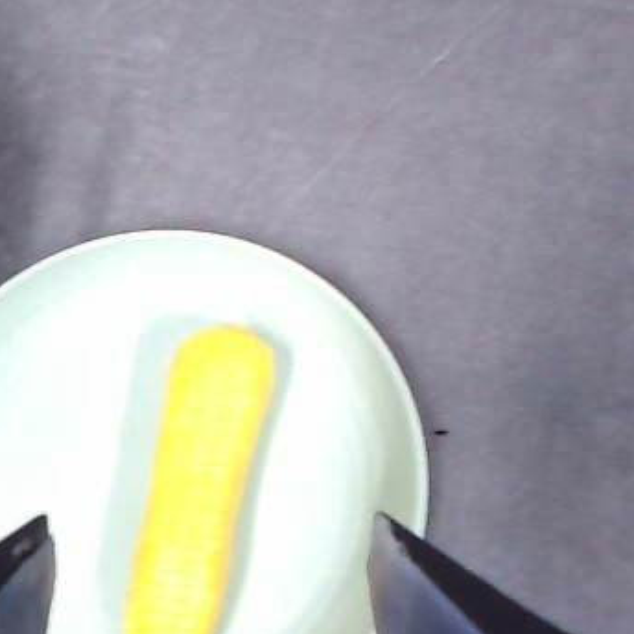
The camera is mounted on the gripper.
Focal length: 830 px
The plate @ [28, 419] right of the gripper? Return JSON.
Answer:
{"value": false}
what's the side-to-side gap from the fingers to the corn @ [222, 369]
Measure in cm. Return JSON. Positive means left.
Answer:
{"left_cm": -0.4}
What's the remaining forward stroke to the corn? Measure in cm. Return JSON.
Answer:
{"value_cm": 16.6}
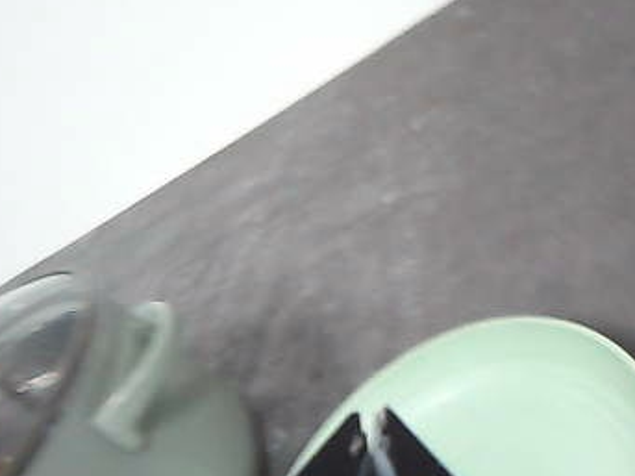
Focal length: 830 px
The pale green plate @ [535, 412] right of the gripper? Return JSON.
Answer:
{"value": true}
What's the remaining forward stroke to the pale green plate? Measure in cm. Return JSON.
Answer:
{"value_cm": 19.8}
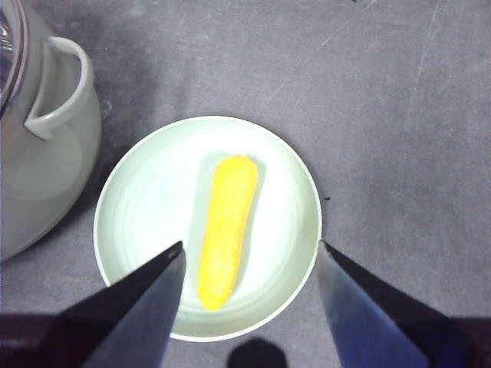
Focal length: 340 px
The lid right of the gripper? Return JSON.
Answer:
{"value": false}
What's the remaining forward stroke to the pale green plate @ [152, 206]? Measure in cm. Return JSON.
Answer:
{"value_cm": 18.1}
